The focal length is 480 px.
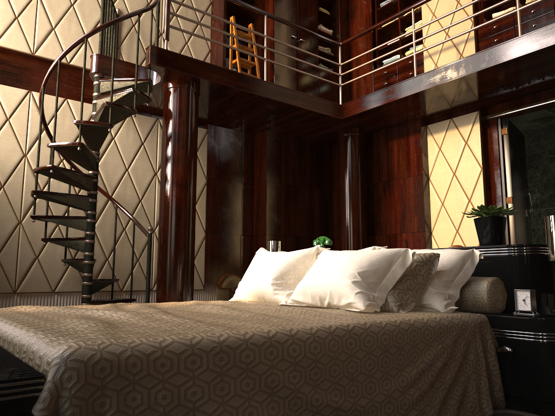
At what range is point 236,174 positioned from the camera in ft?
18.1

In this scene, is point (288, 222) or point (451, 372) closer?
point (451, 372)

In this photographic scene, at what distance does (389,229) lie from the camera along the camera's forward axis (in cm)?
536

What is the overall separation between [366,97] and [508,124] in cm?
140

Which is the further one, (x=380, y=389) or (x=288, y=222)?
(x=288, y=222)

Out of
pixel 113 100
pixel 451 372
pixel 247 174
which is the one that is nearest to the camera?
pixel 451 372

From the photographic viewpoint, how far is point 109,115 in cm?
367

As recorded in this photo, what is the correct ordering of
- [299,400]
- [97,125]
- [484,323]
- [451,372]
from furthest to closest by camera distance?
[97,125]
[484,323]
[451,372]
[299,400]

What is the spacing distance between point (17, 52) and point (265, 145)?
2607 mm

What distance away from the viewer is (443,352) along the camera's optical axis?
1.66m

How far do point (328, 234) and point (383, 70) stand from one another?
2111 mm

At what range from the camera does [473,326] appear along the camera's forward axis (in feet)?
5.93

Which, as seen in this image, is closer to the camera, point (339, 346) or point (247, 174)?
point (339, 346)

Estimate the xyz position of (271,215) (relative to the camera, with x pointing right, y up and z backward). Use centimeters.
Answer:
(-7, -8, -546)

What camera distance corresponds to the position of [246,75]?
4438mm

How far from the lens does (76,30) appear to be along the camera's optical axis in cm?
456

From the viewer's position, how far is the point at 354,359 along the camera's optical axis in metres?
1.41

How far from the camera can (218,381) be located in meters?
1.12

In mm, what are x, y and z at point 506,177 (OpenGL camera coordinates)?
(2209, 290, -4637)

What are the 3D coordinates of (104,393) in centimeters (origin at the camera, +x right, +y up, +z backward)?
(-35, -37, -96)

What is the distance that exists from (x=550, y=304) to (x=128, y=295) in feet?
12.0

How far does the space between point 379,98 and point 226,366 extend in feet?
13.5

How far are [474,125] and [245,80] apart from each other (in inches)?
90.8
